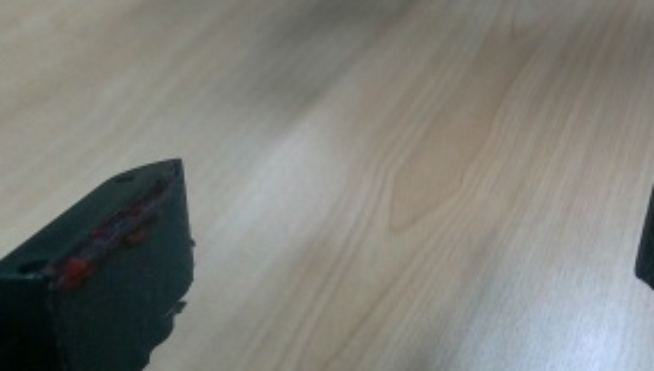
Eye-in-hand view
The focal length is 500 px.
Work out how far the point at (627, 81) is from the camera's viewpoint.
1: 10.8 cm
2: 22.0 cm
2
Could you work out the distance between the point at (443, 51) and the point at (353, 312)?
1: 13.3 cm
2: 3.7 cm
3: 7.0 cm
1
Need depth of the point at (436, 247) from the camera.
1: 32.7 cm
2: 62.7 cm
3: 17.1 cm
4: 120.2 cm
3
Find the distance between the point at (500, 134) and the camera.
1: 20.0 cm
2: 12.4 cm
3: 32.4 cm
1
Distance between the point at (436, 247) and the point at (434, 201) please
1.9 cm
distance camera the point at (353, 312)
1: 15.7 cm
2: 8.5 cm
1
I need to know: is the point at (434, 201) over 7.3 cm from the camera?
1: Yes
2: No
1
